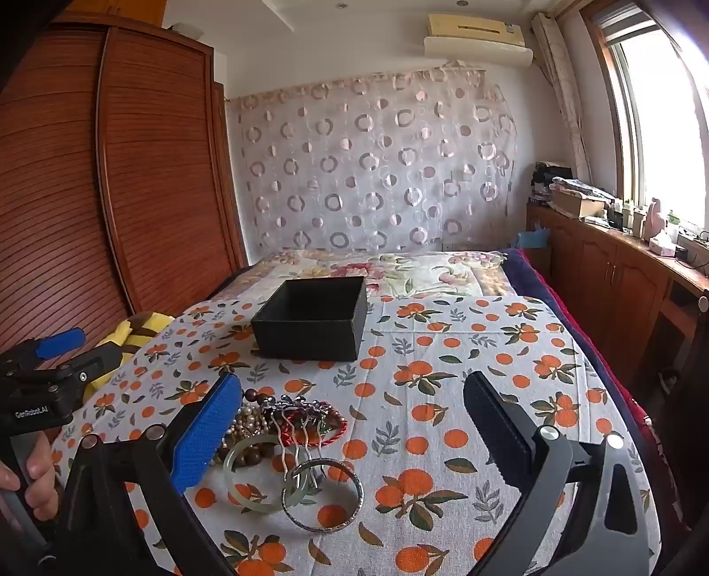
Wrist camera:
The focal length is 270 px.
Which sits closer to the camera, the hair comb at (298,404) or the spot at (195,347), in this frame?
The hair comb at (298,404) sits closer.
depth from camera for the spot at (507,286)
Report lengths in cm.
104.0 centimeters from the camera.
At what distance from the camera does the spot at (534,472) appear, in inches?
2.0 inches from the camera.
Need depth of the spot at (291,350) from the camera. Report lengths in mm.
That's 325 millimeters.
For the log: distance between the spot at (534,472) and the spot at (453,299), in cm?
That's roughly 39.2 centimeters.
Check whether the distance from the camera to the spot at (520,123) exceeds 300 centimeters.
nope
